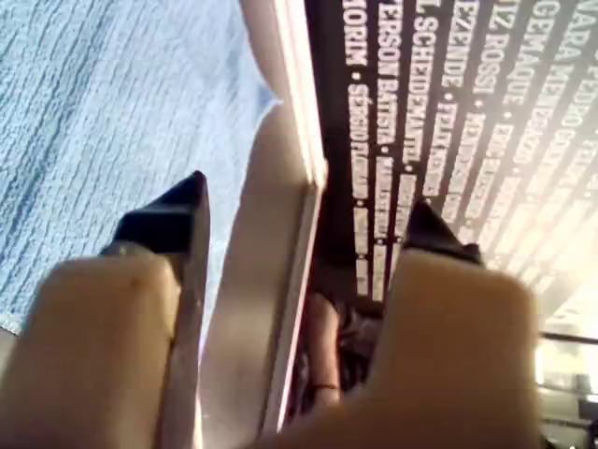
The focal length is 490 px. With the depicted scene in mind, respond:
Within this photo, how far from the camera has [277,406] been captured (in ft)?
2.242

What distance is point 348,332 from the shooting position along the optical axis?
1330mm

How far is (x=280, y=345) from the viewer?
0.696 meters
